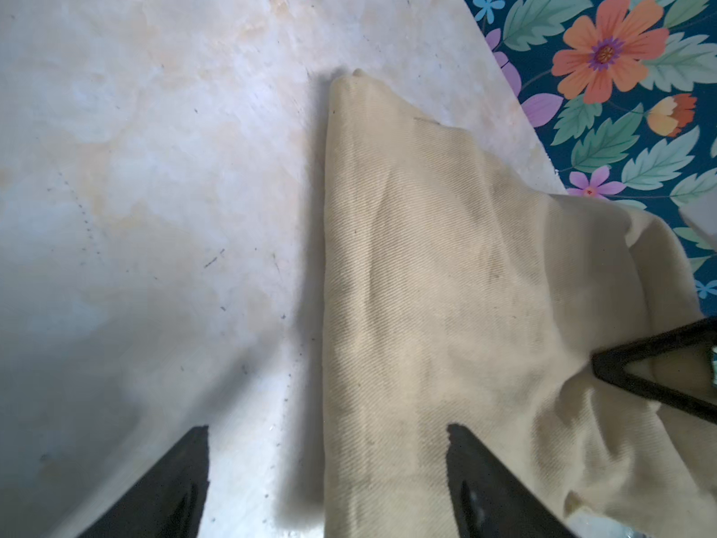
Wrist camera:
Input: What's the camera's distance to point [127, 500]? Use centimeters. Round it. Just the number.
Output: 6
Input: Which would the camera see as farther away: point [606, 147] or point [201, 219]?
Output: point [606, 147]
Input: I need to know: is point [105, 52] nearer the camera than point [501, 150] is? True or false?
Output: true
